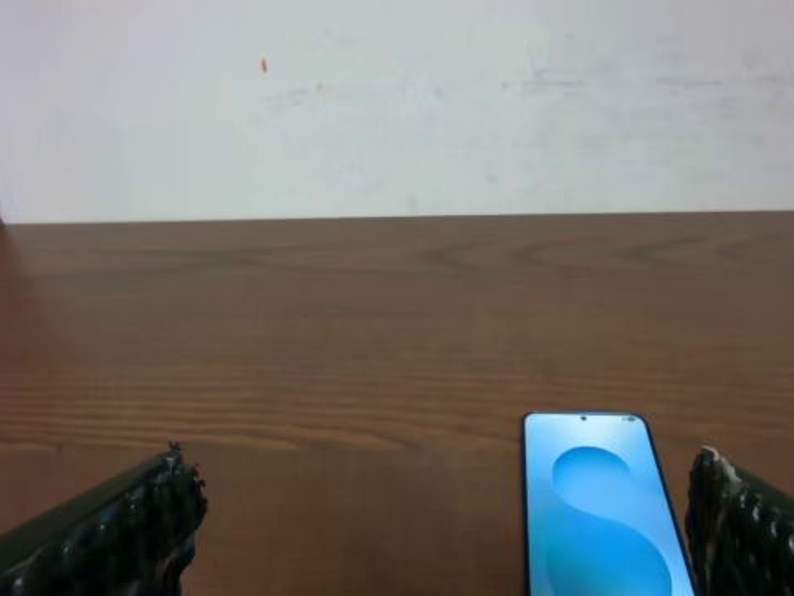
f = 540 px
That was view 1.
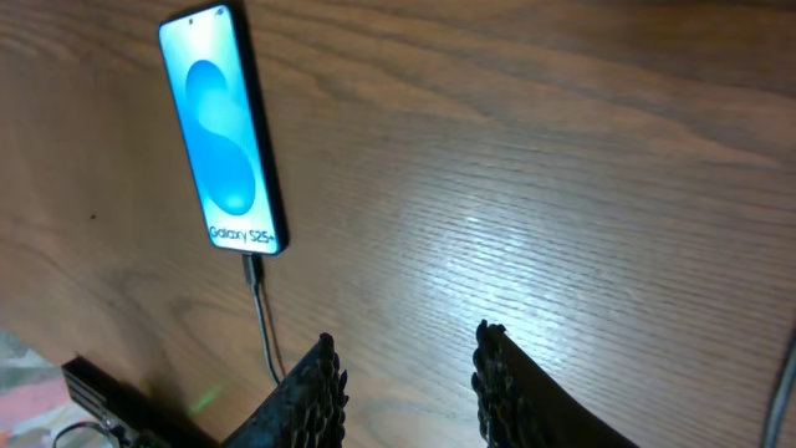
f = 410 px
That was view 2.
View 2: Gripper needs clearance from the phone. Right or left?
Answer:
right
